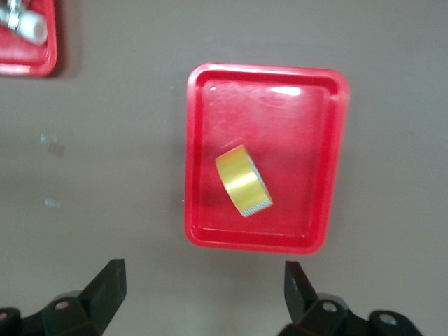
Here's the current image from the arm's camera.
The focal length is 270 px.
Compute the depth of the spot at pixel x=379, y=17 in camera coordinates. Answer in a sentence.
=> The spot at pixel x=379, y=17 has a depth from the camera of 43.6 cm.
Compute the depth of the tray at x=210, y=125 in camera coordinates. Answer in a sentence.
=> The tray at x=210, y=125 has a depth from the camera of 48.9 cm.
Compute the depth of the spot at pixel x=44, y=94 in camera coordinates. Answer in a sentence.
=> The spot at pixel x=44, y=94 has a depth from the camera of 49.2 cm.
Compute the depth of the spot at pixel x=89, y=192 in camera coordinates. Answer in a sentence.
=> The spot at pixel x=89, y=192 has a depth from the camera of 53.5 cm.
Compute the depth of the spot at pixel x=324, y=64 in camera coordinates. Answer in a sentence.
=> The spot at pixel x=324, y=64 has a depth from the camera of 45.7 cm.
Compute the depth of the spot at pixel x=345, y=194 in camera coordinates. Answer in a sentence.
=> The spot at pixel x=345, y=194 has a depth from the camera of 51.0 cm.
